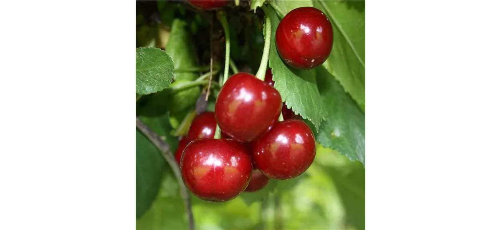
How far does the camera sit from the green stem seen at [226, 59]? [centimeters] 17.3 cm
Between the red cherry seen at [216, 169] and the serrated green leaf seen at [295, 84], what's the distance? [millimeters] 38 mm
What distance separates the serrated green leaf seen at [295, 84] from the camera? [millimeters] 171 mm
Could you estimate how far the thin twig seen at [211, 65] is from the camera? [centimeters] 19.4 cm
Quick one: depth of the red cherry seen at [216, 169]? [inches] 6.1 in
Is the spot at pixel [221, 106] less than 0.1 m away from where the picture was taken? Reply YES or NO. NO
